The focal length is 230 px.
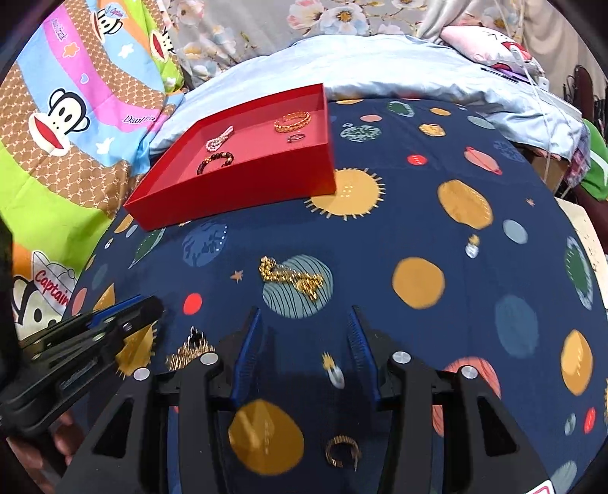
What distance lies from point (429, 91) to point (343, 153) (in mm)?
266

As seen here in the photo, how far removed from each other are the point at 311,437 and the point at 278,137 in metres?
0.338

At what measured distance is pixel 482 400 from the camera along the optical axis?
0.163 ft

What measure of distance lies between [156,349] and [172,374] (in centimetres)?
11.5

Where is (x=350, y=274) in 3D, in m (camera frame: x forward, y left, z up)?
(0.154, -0.030, -0.012)

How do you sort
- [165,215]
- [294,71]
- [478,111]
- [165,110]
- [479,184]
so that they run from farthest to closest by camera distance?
[165,110], [294,71], [478,111], [165,215], [479,184]

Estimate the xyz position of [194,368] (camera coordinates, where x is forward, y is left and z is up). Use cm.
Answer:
(6.9, 3.9, -3.9)

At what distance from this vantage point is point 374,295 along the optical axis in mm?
141

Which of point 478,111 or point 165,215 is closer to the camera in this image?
point 165,215

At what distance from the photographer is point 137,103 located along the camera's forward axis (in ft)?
1.543

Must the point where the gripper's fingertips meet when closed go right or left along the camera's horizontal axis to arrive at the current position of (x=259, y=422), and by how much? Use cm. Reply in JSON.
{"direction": "left", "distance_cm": 2.8}

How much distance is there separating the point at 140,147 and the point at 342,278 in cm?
54.8

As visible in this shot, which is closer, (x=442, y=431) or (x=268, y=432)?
(x=442, y=431)

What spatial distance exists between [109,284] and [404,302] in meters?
0.316

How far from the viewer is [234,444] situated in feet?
0.338

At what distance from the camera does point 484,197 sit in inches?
6.39

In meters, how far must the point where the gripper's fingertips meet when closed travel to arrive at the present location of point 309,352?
0.020

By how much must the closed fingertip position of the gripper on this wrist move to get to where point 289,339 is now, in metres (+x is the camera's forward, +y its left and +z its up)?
(0.009, 0.011, -0.015)

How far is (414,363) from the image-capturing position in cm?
7.1

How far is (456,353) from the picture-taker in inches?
4.16

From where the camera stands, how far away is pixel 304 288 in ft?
0.514

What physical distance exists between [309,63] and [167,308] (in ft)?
2.365

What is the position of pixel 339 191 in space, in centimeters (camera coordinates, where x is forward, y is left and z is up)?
(20.2, -3.0, 5.7)

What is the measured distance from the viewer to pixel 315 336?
13.5cm

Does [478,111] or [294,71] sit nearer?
[478,111]

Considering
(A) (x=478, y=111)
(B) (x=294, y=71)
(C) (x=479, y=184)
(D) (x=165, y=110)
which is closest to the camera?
(C) (x=479, y=184)

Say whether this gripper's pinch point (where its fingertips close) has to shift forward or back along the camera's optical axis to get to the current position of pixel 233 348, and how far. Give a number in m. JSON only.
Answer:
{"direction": "back", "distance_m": 0.043}
